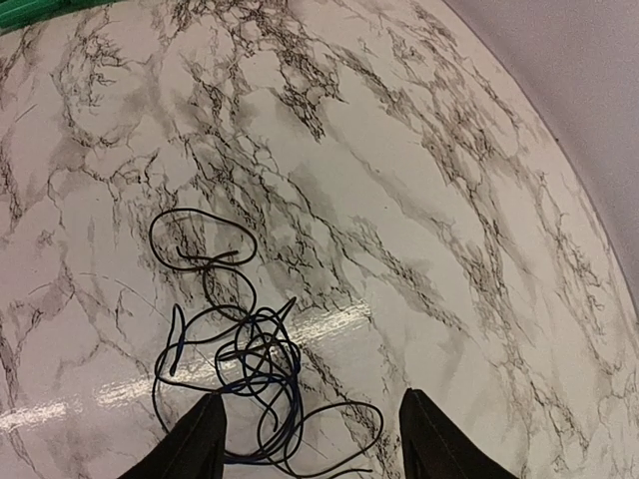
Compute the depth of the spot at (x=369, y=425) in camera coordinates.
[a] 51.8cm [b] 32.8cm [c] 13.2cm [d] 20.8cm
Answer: d
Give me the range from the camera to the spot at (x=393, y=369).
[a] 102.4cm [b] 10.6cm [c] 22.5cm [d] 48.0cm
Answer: c
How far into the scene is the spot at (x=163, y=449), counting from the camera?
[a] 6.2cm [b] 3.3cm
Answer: a
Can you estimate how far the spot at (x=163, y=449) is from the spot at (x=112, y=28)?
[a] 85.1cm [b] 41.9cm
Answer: b
